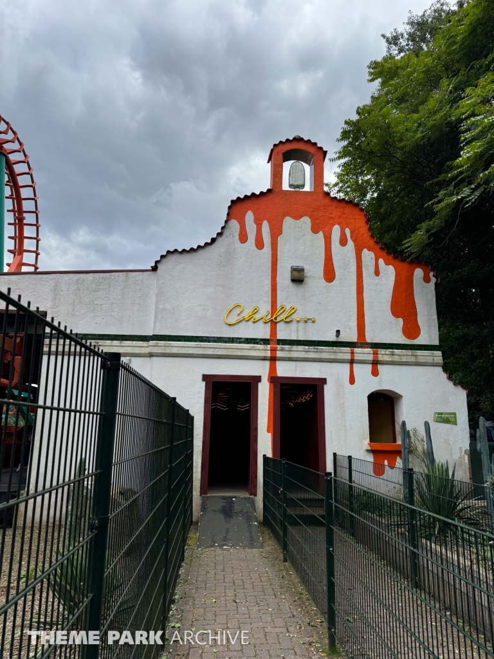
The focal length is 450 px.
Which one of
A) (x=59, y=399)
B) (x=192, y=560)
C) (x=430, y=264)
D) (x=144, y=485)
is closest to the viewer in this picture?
(x=59, y=399)

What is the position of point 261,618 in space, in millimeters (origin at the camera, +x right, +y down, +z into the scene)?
(159, 3171, 4980)

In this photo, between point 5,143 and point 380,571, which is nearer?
point 380,571

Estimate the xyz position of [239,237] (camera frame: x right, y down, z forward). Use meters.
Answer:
(-0.19, -2.30, 11.38)

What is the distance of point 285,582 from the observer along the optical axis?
6145 millimetres

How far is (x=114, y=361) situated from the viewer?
2328mm

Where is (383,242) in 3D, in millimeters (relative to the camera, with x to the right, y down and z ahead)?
(5220, -3344, 17422)

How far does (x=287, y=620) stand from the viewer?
4938 mm

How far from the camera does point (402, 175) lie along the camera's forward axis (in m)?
15.3

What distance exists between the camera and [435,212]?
51.0 feet

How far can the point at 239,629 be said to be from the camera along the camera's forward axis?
4.73 m

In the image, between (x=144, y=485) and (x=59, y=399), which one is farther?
(x=144, y=485)

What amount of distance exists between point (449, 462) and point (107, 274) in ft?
29.8

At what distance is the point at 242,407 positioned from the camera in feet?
55.8

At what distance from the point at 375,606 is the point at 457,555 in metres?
1.39

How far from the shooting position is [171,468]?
15.3ft

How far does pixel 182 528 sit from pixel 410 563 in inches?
180

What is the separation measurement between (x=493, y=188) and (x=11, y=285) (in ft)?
38.8

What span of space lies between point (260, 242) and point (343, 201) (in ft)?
8.04

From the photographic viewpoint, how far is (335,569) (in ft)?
14.4

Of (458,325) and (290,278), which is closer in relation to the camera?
(290,278)

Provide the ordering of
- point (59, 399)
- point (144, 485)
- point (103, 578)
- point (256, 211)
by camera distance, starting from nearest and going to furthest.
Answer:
point (59, 399) < point (103, 578) < point (144, 485) < point (256, 211)

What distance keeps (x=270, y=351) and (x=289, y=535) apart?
453 cm
